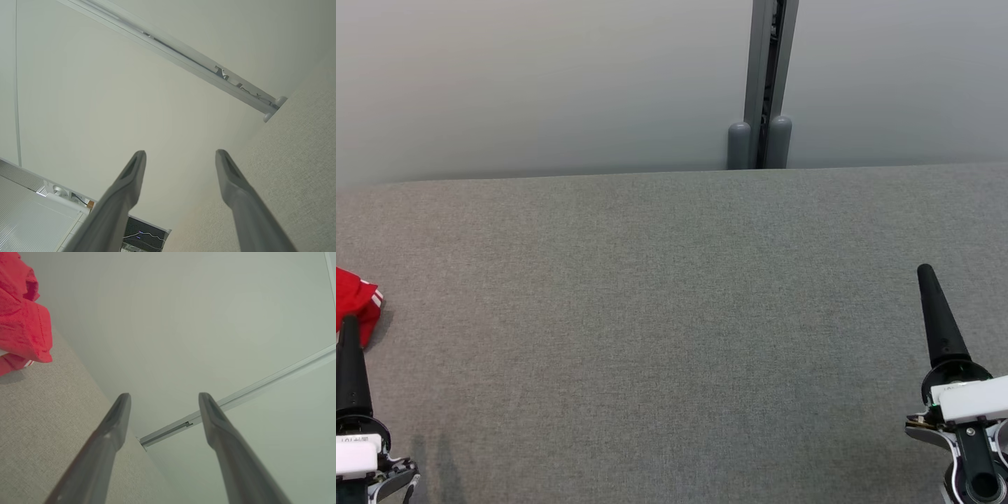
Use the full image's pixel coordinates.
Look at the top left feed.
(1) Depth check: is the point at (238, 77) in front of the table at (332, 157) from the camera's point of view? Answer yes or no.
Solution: No.
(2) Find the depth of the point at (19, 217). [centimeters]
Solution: 218.6 centimeters.
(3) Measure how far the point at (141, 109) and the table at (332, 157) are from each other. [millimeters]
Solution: Roughly 643 millimeters.
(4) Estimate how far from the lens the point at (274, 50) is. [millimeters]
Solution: It's about 553 millimeters away.
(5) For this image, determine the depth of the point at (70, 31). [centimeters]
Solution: About 65.9 centimeters from the camera.
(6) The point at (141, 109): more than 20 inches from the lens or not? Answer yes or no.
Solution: Yes.
